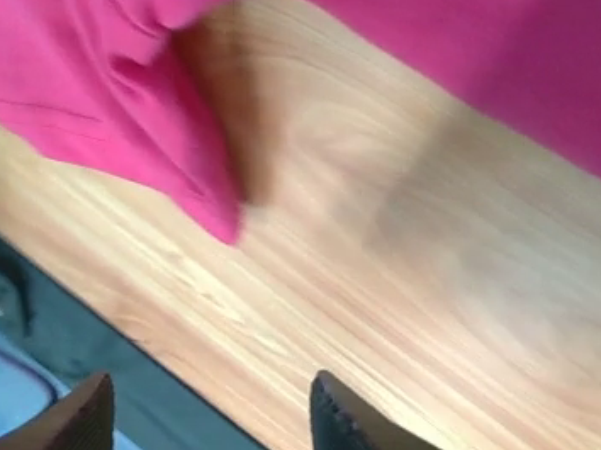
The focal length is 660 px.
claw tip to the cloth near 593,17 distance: 9.9 centimeters
